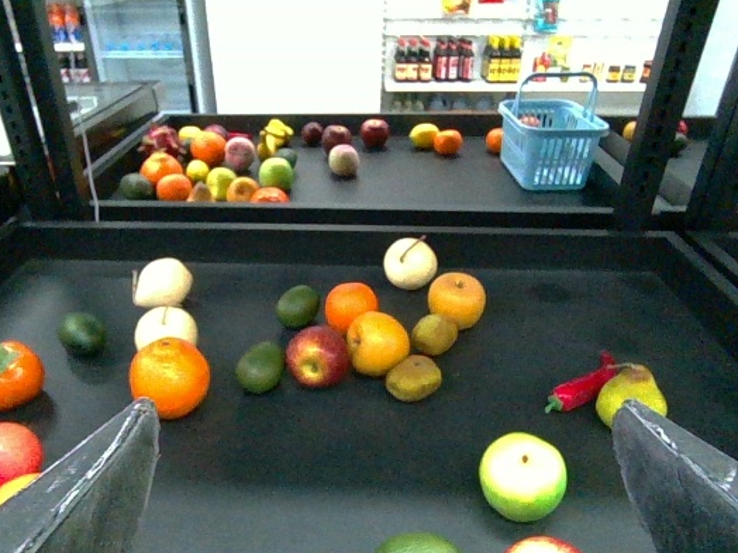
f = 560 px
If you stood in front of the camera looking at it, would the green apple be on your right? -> no
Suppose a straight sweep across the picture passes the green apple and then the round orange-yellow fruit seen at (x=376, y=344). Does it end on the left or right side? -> left
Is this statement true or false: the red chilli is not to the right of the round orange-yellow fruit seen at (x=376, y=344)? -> false
